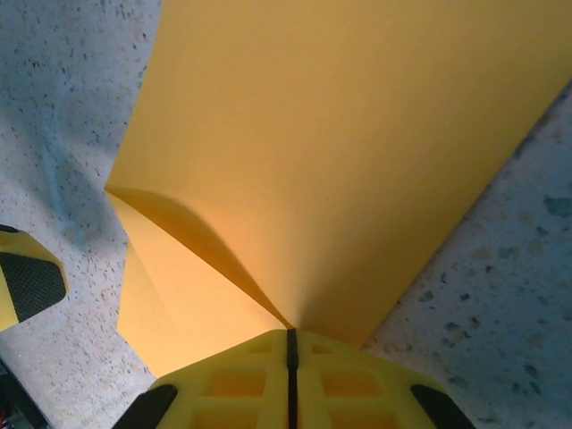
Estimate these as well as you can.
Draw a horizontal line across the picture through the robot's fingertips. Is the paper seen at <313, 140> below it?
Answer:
no
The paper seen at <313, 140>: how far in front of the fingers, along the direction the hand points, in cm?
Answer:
approximately 1.1 centimetres
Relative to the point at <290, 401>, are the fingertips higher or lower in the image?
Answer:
higher
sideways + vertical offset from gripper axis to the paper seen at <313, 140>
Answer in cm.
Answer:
right 0.4 centimetres, then up 5.3 centimetres
